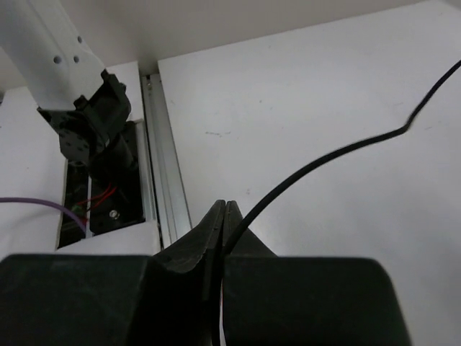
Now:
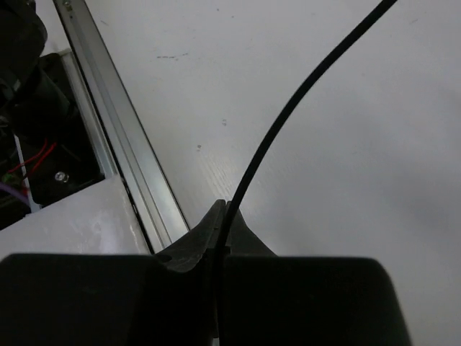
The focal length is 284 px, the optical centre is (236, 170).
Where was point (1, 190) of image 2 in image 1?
[68, 217]
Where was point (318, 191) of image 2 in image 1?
hidden
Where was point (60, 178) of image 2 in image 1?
[112, 215]
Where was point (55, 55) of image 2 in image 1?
[131, 123]
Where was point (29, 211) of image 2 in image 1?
[84, 237]
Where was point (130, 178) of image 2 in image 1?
[164, 225]
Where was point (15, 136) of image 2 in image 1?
[89, 178]
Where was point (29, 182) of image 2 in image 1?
[90, 214]
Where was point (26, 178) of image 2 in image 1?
[89, 211]
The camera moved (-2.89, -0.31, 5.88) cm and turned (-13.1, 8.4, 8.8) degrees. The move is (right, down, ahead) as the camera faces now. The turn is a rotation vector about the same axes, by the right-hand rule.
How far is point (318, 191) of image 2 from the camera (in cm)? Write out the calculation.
In image 1: hidden, so can't triangulate
Depth by eye ≈ 28.1 cm
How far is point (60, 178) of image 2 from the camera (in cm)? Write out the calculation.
In image 1: (112, 215)
Lens distortion: small
Corrected for the turn = (112, 215) rotated by (13.1, -8.4, -8.8) degrees = (66, 174)
Disparity in x = 66 − 60 = 6 px, too small to triangulate
Depth by eye ≈ 28.9 cm
